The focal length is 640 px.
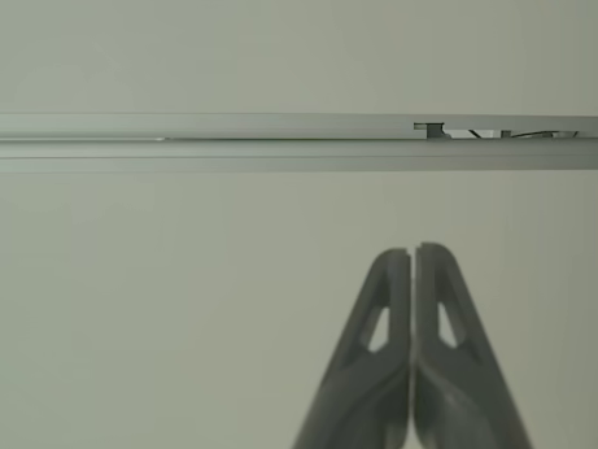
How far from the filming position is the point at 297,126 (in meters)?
0.735

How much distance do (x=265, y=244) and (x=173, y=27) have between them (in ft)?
0.890

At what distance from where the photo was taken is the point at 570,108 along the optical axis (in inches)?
26.32

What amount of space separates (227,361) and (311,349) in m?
0.117

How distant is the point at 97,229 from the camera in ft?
2.743

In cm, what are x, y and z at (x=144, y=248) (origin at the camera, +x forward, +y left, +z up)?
(83.6, 18.8, -2.8)

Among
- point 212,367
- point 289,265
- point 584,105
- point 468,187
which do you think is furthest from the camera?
point 212,367

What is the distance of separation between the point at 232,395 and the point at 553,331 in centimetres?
44.0

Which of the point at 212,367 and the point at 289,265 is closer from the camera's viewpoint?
the point at 289,265

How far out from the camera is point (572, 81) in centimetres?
65.6

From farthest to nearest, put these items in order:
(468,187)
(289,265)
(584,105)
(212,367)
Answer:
(212,367), (289,265), (468,187), (584,105)

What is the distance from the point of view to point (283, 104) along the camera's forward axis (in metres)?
0.729

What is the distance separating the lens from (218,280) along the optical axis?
2.751ft

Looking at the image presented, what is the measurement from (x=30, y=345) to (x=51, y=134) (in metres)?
0.307

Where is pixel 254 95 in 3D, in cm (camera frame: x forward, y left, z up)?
(73.2, 4.8, 14.6)

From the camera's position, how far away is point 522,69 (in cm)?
66.1

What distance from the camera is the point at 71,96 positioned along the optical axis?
0.772m

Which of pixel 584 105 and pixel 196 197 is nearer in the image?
pixel 584 105

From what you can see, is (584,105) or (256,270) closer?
(584,105)

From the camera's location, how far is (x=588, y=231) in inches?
28.53

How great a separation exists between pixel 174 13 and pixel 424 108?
0.289 m

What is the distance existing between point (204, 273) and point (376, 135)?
285 mm

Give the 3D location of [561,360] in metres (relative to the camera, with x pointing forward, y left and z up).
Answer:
(0.801, -0.341, -0.178)
